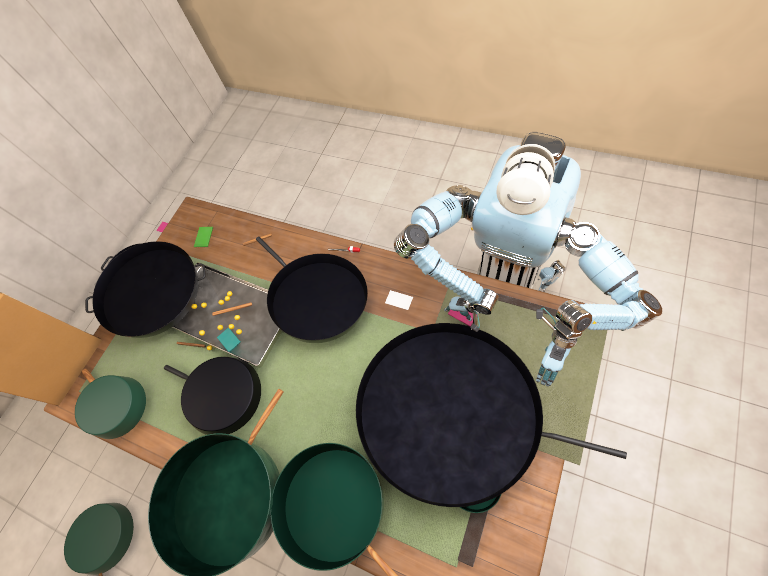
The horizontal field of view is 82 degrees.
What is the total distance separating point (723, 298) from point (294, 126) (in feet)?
9.743

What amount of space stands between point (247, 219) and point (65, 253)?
1.486 meters

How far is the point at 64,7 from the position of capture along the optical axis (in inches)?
93.05

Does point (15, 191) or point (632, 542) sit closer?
point (632, 542)

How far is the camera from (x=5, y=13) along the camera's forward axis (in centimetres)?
213.6

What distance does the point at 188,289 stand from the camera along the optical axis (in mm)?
1896

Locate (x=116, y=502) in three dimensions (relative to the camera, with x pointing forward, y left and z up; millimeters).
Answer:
(2328, 1407, -1129)

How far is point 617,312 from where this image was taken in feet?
4.038

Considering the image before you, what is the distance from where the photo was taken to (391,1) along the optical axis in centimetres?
248.5

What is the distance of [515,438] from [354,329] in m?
0.706

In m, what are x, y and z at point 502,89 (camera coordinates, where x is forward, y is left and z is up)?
(2.719, -0.728, 1.220)

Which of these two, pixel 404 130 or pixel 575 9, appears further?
pixel 404 130

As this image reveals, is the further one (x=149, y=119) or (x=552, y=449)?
(x=149, y=119)

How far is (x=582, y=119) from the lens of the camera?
106.07 inches

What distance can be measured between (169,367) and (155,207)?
187.6cm

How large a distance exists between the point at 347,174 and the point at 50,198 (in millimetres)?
1778

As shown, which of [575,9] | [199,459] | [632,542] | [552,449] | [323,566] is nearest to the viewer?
[323,566]

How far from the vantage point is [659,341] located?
2285 mm

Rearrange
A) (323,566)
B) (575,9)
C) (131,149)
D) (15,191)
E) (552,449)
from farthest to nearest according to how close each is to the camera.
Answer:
1. (131,149)
2. (15,191)
3. (575,9)
4. (552,449)
5. (323,566)

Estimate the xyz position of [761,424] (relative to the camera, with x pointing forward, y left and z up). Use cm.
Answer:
(205.6, -175.4, -63.4)

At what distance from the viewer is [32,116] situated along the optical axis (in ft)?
7.756

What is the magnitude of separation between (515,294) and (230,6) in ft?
8.932

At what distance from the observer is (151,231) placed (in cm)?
311.3
